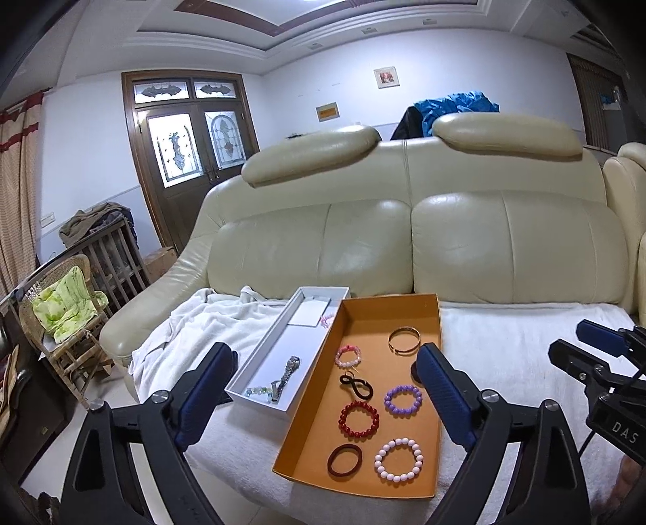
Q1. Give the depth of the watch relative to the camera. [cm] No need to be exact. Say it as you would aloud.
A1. Forty-five centimetres.

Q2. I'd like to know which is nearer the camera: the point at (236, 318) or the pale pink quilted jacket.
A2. No pale pink quilted jacket in this image.

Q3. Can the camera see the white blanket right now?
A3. Yes.

